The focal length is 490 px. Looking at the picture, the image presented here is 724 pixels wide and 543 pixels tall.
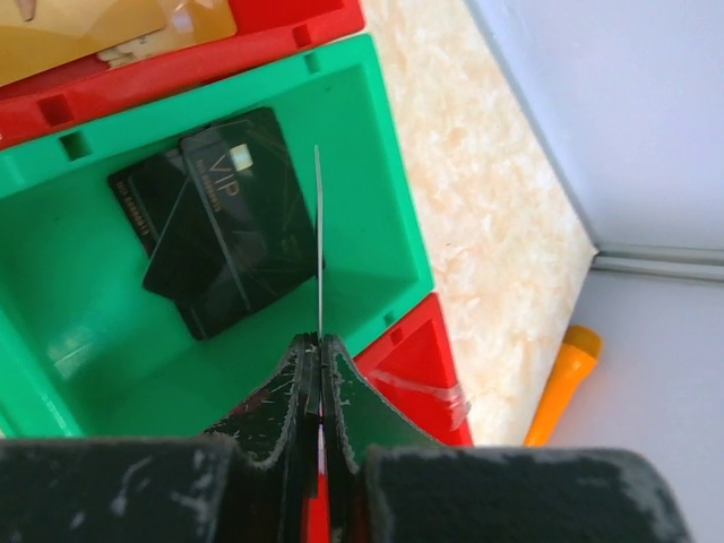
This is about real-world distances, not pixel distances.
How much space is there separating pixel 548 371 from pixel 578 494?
53.7 centimetres

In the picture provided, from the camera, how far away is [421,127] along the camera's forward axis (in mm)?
345

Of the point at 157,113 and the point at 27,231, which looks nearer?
the point at 157,113

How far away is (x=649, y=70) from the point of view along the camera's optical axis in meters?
0.374

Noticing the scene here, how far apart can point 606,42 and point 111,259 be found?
0.371 metres

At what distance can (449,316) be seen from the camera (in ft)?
1.289

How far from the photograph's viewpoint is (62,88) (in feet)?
0.406

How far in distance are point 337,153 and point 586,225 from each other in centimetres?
44.9

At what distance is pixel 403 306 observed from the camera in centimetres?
23.0

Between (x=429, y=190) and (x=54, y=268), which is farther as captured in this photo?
(x=429, y=190)

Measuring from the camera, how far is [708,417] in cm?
47.8

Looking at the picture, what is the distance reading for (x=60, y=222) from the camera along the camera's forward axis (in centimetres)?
19.1

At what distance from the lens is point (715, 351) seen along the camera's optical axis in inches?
19.84

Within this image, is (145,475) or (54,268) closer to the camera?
(145,475)

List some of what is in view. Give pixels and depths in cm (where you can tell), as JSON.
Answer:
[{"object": "thin card", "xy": [318, 226]}, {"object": "gold card", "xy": [23, 34], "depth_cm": 17.1}]

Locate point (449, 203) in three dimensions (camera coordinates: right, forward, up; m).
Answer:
(0.066, 0.377, 0.052)

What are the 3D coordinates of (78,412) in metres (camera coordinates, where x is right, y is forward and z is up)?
(-0.104, 0.171, -0.051)

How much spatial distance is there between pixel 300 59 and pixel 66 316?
14.1 cm
